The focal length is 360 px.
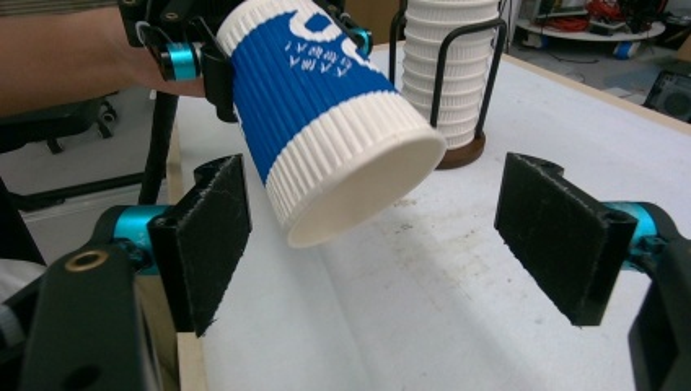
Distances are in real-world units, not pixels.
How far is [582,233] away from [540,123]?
1.279 feet

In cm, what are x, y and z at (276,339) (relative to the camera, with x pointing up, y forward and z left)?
(-8.8, 21.4, 4.2)

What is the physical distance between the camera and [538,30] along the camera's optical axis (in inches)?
105.44

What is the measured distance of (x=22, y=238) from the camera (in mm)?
412

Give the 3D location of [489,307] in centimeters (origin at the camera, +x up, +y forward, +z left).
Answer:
(-7.2, 22.5, -9.2)

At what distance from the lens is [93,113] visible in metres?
0.386

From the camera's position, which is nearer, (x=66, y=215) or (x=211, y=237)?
(x=211, y=237)

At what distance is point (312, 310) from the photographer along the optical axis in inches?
8.99

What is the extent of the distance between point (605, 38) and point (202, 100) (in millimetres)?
2968

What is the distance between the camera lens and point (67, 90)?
0.276 m

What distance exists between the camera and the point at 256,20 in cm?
13.6

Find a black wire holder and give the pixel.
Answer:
(494, 72)

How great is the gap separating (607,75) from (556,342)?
2.786 metres

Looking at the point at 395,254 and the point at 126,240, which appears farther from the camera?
the point at 395,254

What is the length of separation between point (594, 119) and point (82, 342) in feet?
1.640

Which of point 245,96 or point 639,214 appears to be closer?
point 639,214

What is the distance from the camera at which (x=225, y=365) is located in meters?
0.203

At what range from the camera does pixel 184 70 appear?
0.147 meters
